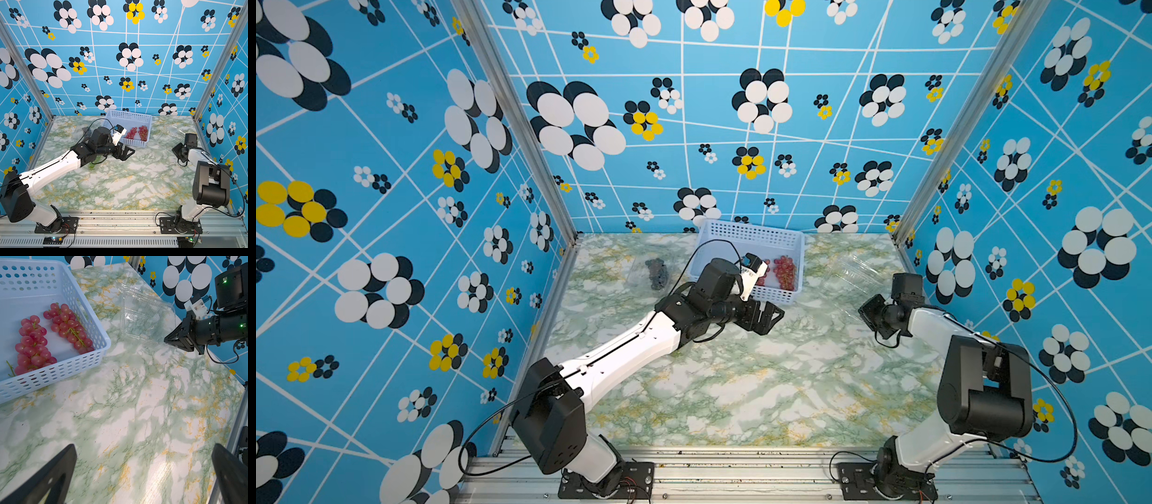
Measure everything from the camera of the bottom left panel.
(1) how much do we shift the wrist sideways to center the fingers on the basket at (x=22, y=387)
Solution: About 8.1 inches left, I think.
(2) Ignoring left-right and up-down, how far ahead of the fingers along the gripper's pointing direction is the basket at (x=22, y=387)?
Solution: 5.5 inches or so.
